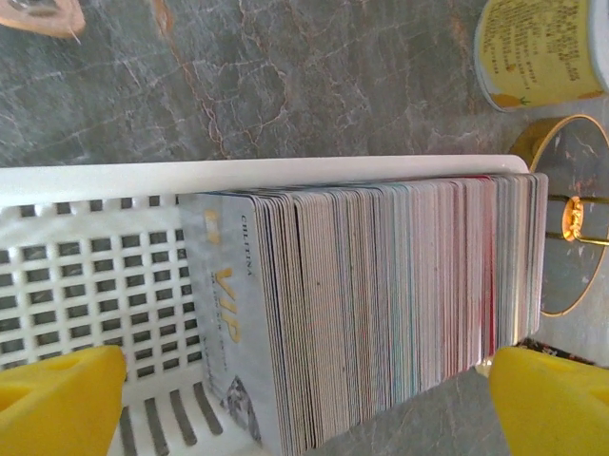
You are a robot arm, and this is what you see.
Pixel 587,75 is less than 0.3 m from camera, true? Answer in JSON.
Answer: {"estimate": true}
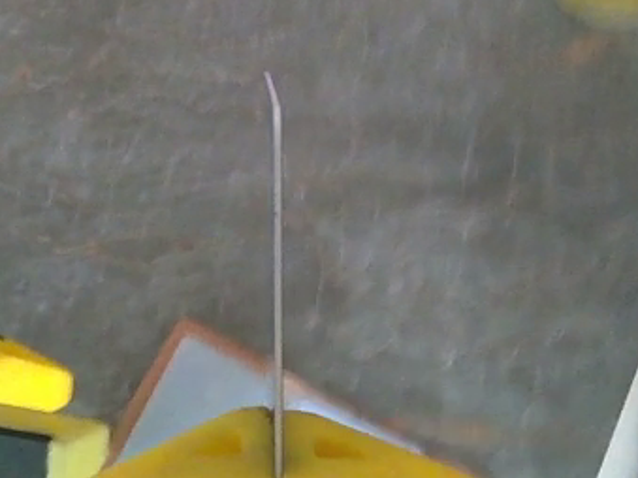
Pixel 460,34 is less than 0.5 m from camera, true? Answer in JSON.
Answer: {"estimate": true}
